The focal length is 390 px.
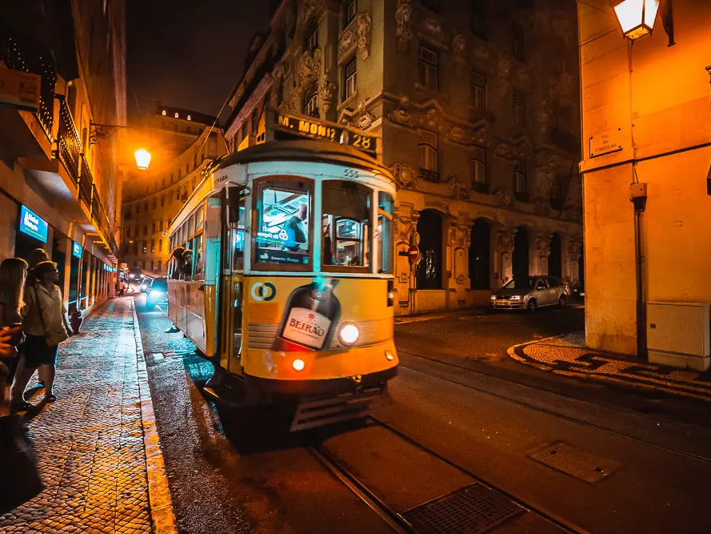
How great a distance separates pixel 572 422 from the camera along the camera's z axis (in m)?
5.03

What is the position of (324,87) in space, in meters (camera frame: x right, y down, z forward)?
(-1.69, -9.81, 21.28)

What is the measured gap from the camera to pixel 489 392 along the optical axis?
6.32 meters

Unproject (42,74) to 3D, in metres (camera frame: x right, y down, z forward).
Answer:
(-5.35, -3.29, 6.79)

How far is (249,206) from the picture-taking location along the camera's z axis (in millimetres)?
4687

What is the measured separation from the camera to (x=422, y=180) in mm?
18871

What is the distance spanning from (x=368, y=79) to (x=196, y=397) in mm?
16761

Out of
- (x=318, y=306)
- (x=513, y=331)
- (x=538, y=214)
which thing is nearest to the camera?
(x=318, y=306)

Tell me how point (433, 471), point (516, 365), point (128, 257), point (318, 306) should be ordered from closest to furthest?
point (433, 471)
point (318, 306)
point (516, 365)
point (128, 257)

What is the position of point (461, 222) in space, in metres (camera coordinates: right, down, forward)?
(5.57, -2.31, 20.14)

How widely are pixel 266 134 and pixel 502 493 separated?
4.91 m

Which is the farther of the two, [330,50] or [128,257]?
[128,257]

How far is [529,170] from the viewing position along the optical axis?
78.0 feet

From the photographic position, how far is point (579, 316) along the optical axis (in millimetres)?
16931

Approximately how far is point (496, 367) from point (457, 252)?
41.1 feet

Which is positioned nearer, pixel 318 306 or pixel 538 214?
pixel 318 306

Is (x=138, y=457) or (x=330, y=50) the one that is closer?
(x=138, y=457)

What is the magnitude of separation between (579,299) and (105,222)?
28.5 metres

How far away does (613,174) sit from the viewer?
30.0 feet

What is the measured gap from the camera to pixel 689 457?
158 inches

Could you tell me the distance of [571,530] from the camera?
2.79m

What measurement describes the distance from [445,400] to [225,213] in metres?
4.18

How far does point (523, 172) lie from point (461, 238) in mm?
7361
